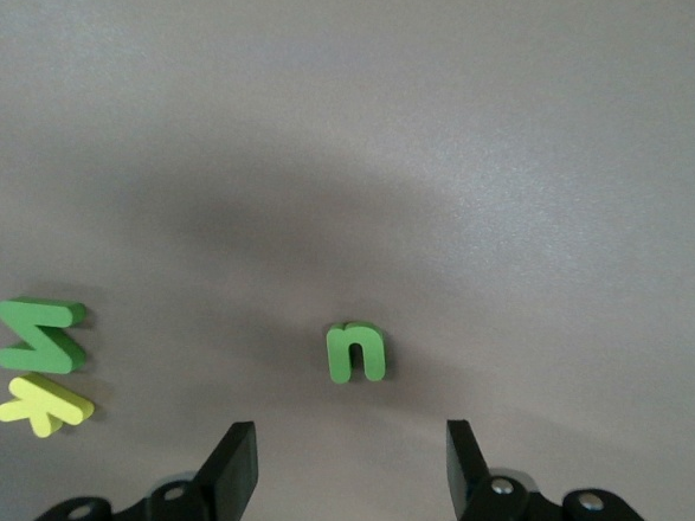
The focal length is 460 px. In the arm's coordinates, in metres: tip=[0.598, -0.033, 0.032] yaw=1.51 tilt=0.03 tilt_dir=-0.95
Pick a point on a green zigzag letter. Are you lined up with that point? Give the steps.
Green zigzag letter: pixel (45, 349)
Going straight down, the gripper lands at: (357, 397)
Error right in the picture ≈ -0.130 m
Error up in the picture ≈ 0.025 m
Picture right, in the arm's axes = (cos(yaw), sin(yaw)) = (cos(1.51), sin(1.51)) = (0.061, 0.998)
Picture up, in the arm's axes = (-sin(yaw), cos(yaw)) = (-0.998, 0.061)
Move = error right × picture right + error up × picture up = -0.130 × (0.061, 0.998) + 0.025 × (-0.998, 0.061) = (-0.033, -0.128) m
Target = tip + move = (0.598, -0.033) + (-0.033, -0.128) = (0.565, -0.161) m
Distance to move = √((-0.033)² + (-0.128)²) = 0.132 m
Lined up (within 0.02 m)? 0.132 ≥ 0.02, so no
